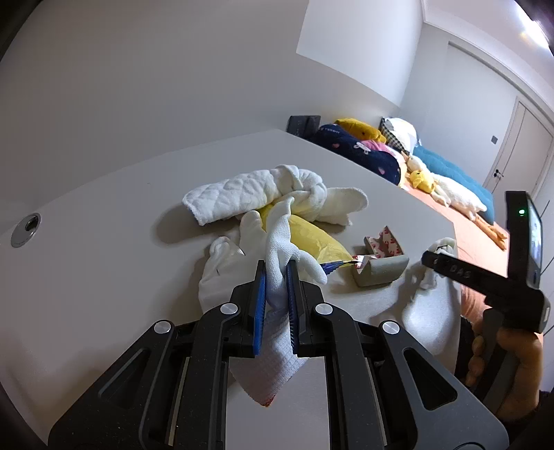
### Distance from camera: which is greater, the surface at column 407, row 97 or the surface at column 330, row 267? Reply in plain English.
Of the surface at column 407, row 97 and the surface at column 330, row 267, the one sitting further away is the surface at column 407, row 97.

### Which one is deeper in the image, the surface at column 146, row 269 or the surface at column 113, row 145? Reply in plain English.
As for the surface at column 113, row 145 and the surface at column 146, row 269, the farther away is the surface at column 113, row 145.

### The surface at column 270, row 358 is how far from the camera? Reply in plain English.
The surface at column 270, row 358 lies at roughly 0.091 m from the camera.

